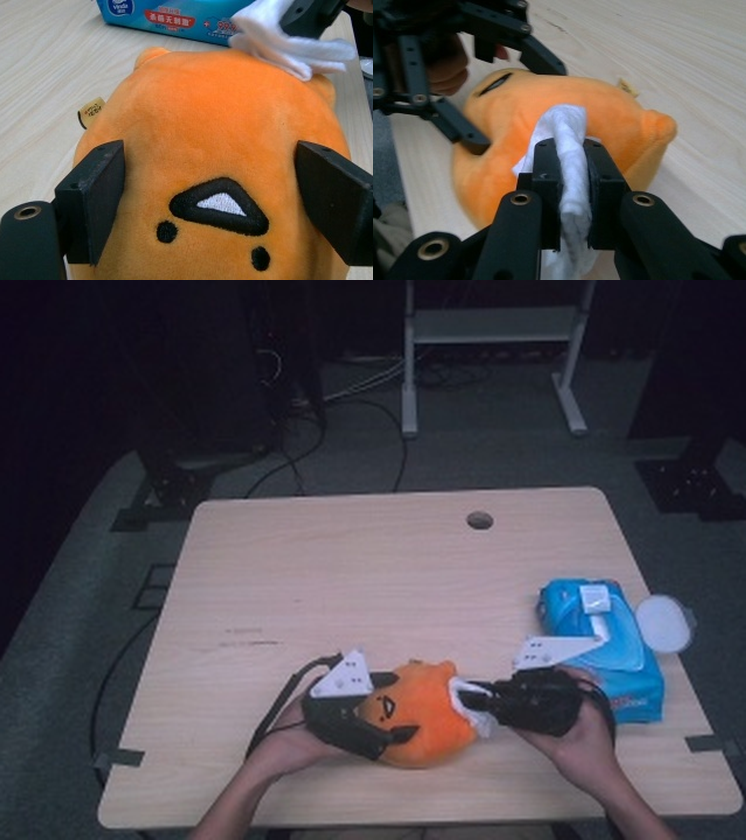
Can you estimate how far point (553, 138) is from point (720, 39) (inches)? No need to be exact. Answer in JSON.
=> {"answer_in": 12}
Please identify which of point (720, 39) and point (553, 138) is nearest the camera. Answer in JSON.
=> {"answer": "point (553, 138)"}
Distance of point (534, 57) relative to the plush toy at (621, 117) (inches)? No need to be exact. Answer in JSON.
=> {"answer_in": 4}
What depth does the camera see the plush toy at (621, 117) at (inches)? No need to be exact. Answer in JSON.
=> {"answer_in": 5}
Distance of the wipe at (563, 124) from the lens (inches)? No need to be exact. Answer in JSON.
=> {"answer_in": 4}
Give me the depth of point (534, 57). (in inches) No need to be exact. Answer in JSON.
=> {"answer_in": 7}
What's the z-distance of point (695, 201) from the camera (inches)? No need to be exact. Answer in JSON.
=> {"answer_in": 7}
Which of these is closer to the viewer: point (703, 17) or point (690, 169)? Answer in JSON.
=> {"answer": "point (690, 169)"}
